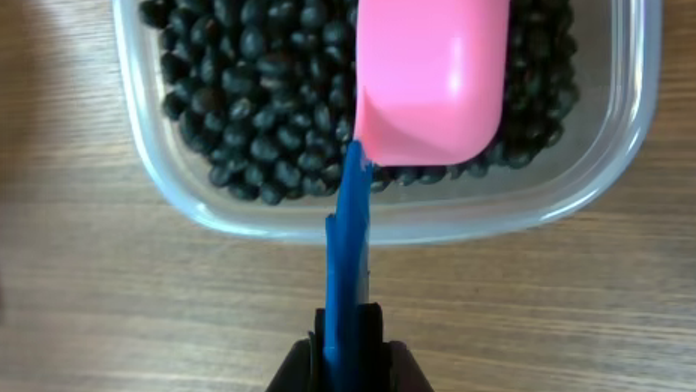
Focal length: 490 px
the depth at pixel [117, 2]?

Looks like 154 mm.

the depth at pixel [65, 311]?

Looks like 278 mm.

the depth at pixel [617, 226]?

Looks like 206 mm.

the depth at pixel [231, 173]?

Looks like 169 mm.

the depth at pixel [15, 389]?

Looks like 299 mm.

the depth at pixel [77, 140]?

Looks like 254 mm.

